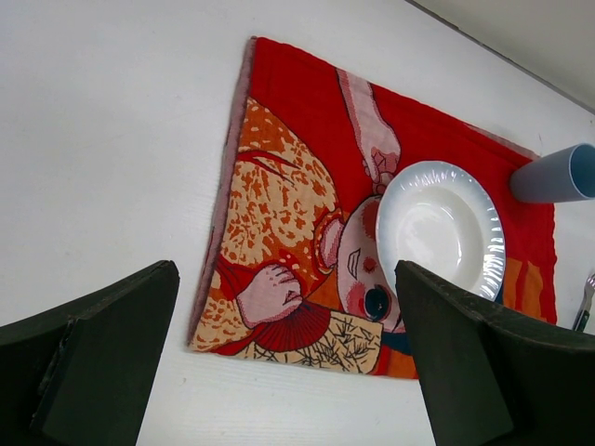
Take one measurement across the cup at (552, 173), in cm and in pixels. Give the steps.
Actual size ≈ 6.8 cm
Edges: (552, 153), (552, 202)
Size in pixels = 202 − 153 = 49 px
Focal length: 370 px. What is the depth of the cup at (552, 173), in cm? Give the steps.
Distance from the camera = focal length × actual size ÷ size in pixels = 370 × 6.8 ÷ 49 = 51.3 cm
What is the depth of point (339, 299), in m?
0.42
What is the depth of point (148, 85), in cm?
37.8
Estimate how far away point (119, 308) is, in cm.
10.2
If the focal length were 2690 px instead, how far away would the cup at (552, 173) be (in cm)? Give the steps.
Distance from the camera = focal length × actual size ÷ size in pixels = 2690 × 6.8 ÷ 49 = 373.3 cm
